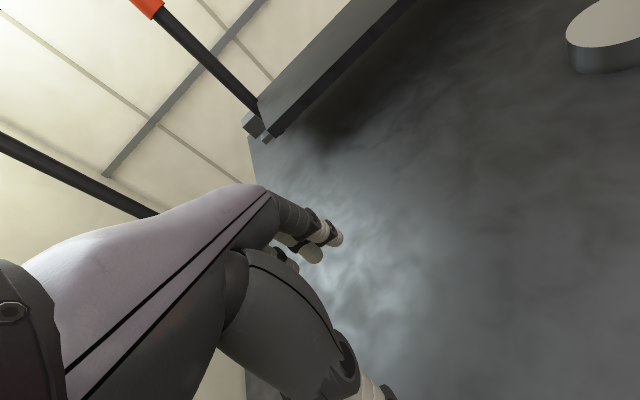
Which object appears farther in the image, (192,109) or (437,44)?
(192,109)

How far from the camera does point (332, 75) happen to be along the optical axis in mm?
610

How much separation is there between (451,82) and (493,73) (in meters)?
0.07

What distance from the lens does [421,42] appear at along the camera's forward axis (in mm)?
649

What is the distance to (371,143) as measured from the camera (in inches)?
22.10

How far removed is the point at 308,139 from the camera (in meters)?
0.75

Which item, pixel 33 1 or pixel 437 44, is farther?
pixel 33 1

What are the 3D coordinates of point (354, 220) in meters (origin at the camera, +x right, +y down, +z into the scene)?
(0.060, 0.035, 0.475)

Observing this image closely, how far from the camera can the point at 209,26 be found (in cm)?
150.2

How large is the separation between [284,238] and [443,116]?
41.0cm

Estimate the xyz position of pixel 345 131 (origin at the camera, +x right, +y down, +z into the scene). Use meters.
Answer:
(0.060, -0.162, 0.649)

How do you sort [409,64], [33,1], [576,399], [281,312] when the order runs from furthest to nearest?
[33,1]
[409,64]
[576,399]
[281,312]

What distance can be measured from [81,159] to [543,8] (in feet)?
7.24

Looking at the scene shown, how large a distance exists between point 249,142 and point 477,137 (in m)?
0.81

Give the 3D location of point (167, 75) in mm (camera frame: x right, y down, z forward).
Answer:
(-872, -712, 1571)

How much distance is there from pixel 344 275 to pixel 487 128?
306mm

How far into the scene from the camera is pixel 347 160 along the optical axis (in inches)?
22.90

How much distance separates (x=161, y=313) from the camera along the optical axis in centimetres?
5.0

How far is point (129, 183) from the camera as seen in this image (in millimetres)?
1846

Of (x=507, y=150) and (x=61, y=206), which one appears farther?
(x=61, y=206)

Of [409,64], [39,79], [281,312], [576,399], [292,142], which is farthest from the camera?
[39,79]

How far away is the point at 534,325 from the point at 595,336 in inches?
1.59

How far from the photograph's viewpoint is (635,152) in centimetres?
27.9
